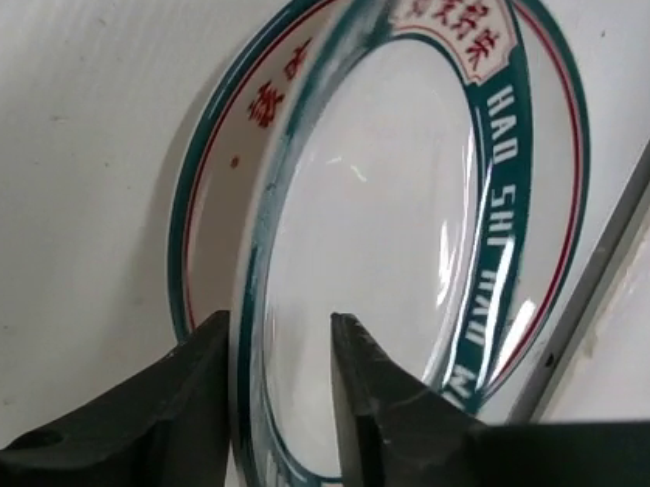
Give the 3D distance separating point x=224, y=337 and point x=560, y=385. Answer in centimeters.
Approximately 29.2 centimeters.
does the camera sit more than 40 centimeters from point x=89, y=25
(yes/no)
No.
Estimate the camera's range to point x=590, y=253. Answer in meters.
Point x=590, y=253 sits about 0.341 meters away.
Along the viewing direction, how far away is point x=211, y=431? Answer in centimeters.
Somewhere near 10.6 centimeters.
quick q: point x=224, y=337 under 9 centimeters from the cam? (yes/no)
No.
